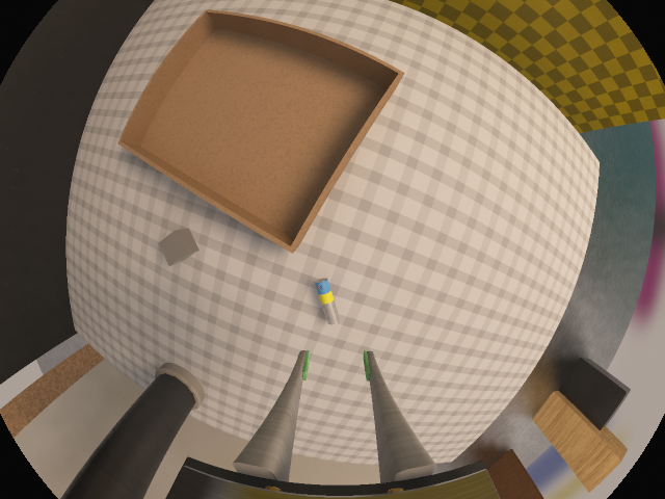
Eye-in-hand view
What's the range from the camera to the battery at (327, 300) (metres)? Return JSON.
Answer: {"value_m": 0.234}
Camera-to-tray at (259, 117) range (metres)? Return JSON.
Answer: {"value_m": 0.211}
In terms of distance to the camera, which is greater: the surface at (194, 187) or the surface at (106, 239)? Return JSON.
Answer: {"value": "surface at (106, 239)"}
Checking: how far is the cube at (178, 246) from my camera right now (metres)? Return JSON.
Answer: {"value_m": 0.208}
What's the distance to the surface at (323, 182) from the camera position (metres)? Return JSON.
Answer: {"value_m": 0.224}
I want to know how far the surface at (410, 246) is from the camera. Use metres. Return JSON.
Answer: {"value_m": 0.240}
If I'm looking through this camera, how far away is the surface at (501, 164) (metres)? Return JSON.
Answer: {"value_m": 0.222}
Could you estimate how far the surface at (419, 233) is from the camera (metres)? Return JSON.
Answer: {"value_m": 0.237}
